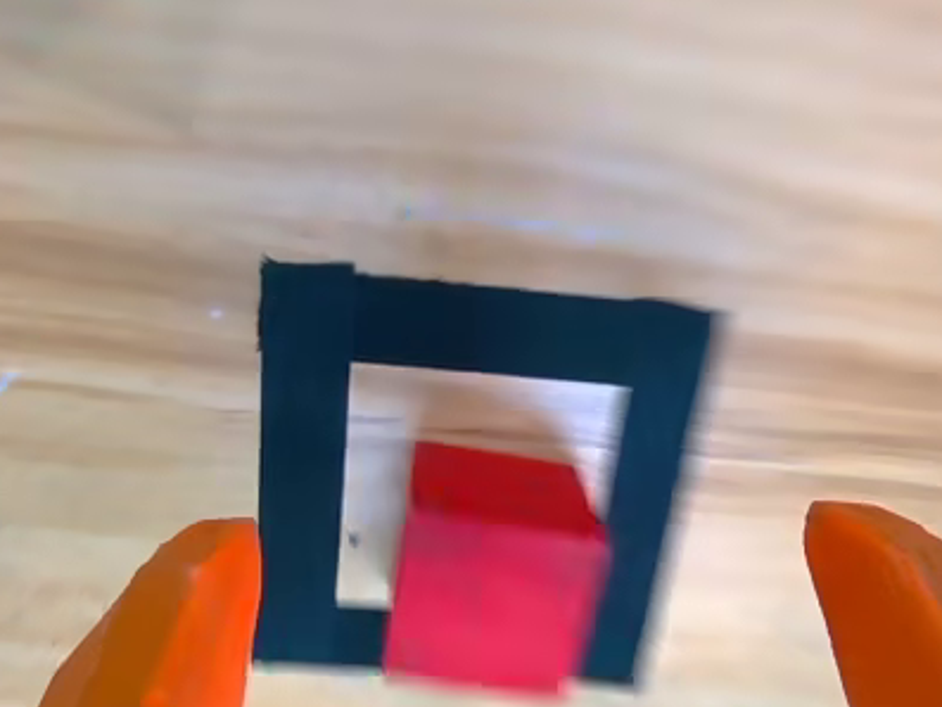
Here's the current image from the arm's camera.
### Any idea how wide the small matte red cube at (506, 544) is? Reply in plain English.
It's about 4.1 centimeters across.

